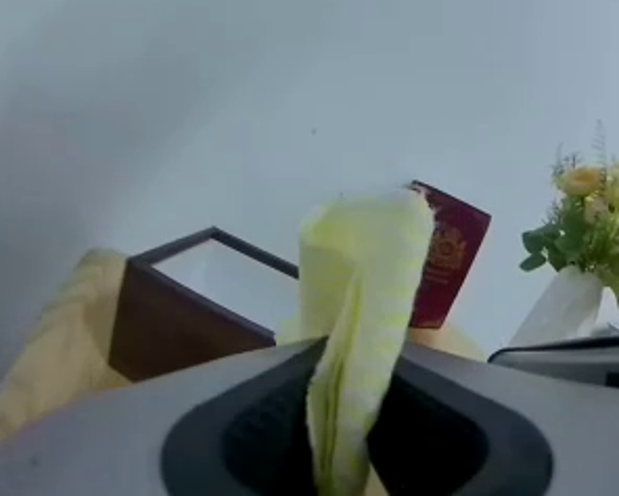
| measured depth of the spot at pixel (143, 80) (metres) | 0.31 |
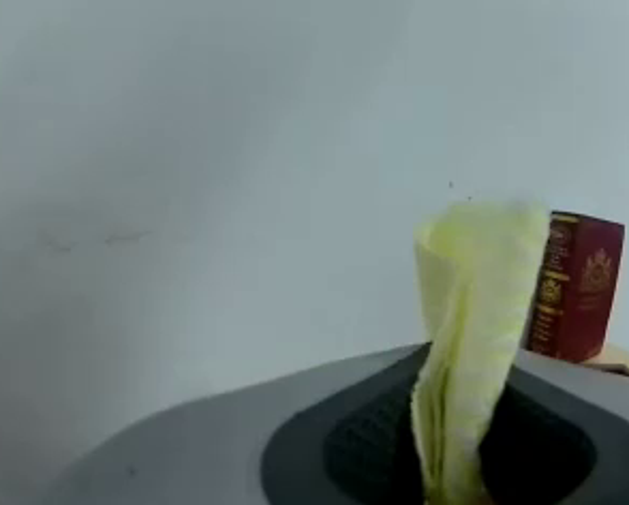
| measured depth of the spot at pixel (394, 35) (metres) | 0.27 |
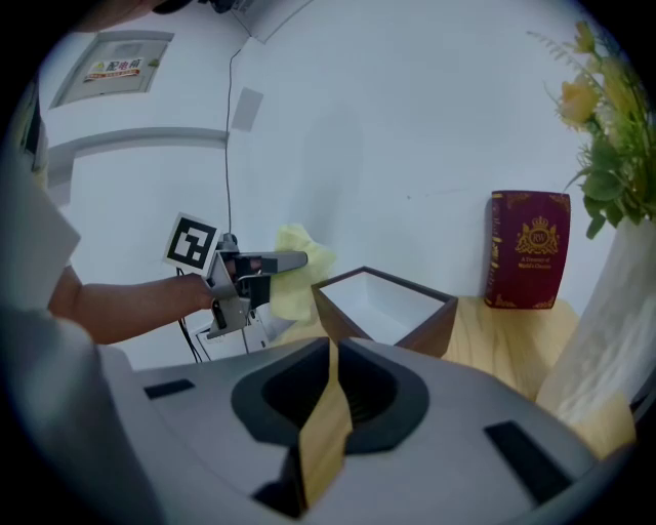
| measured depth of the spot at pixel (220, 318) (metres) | 0.18 |
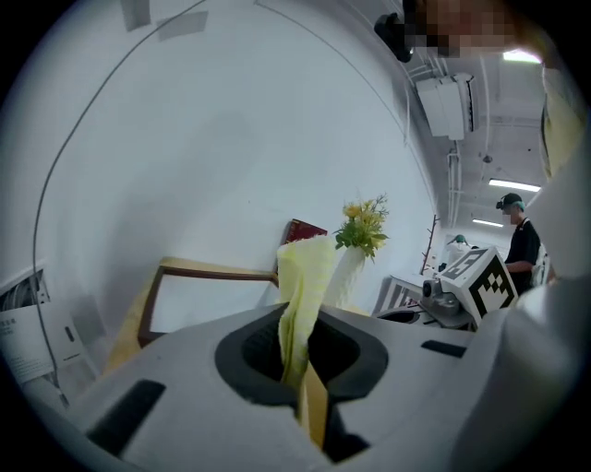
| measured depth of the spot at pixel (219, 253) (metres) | 0.42 |
